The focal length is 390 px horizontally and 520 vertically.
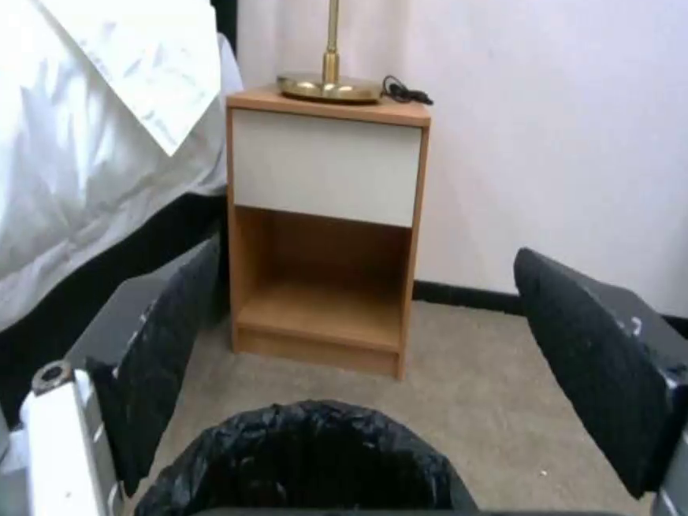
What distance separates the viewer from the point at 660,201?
1004 mm

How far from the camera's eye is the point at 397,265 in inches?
42.60

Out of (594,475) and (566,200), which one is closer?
(594,475)

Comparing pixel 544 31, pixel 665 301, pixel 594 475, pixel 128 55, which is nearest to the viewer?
pixel 128 55

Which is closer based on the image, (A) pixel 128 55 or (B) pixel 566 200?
(A) pixel 128 55

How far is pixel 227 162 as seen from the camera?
76.3 centimetres

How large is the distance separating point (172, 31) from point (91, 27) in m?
0.09

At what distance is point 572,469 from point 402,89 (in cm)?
71.4

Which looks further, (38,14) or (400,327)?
(400,327)

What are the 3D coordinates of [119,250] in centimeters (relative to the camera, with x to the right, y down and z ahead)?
(-32.9, -0.9, 55.1)

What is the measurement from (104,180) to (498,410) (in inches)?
31.00

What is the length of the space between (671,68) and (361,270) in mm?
834

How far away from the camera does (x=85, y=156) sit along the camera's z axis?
420 mm

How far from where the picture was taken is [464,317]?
3.601ft

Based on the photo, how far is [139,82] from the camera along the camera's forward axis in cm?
45.0

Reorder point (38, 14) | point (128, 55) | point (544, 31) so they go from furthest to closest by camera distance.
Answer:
point (544, 31) → point (128, 55) → point (38, 14)

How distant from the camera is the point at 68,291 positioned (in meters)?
0.46

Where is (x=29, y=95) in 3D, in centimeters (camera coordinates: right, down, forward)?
(-30.2, -11.7, 35.6)

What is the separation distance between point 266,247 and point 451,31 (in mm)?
629

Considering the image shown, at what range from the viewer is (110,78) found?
1.413 feet

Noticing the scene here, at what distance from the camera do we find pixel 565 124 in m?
0.98

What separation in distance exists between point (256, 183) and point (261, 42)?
1.299ft

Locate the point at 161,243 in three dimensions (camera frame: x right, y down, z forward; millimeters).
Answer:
(-327, -20, 676)
